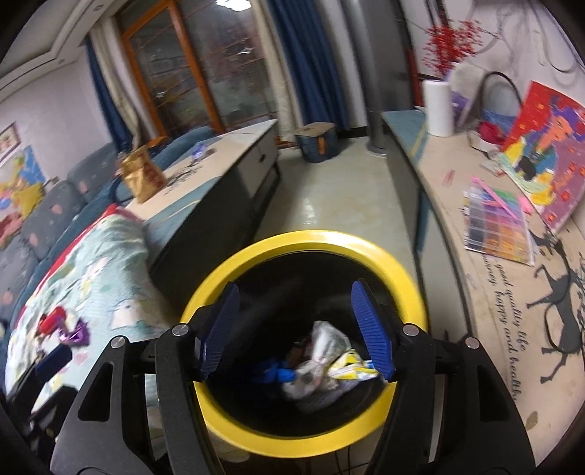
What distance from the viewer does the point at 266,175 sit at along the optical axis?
1339 millimetres

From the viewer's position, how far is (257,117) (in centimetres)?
213.1

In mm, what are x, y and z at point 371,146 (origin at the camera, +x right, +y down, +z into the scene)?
(596, -648, 1537)

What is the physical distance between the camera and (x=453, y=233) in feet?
1.04

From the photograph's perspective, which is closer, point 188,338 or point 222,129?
point 188,338

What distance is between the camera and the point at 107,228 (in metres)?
0.39

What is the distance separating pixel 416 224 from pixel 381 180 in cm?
76.6

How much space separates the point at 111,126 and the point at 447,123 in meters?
3.12

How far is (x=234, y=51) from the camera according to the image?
5.401ft

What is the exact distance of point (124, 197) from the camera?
1623 millimetres

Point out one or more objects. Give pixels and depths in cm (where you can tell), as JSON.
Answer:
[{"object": "blue box", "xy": [316, 141], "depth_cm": 151.6}, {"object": "blue glove", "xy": [276, 373], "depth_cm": 28.6}, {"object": "purple foil wrapper", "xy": [75, 333]}, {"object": "painting", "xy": [548, 154]}, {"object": "yellow-white wrapper", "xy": [353, 369], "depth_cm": 30.0}]

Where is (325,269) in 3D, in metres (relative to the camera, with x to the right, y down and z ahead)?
(0.045, 0.050, 0.304)

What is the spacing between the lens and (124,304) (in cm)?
22.0

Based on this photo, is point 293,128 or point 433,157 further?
point 293,128

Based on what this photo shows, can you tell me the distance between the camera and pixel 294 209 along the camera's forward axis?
1.27 m

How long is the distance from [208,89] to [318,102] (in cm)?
124.1

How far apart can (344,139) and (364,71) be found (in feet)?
2.40

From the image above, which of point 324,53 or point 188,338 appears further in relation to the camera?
point 324,53
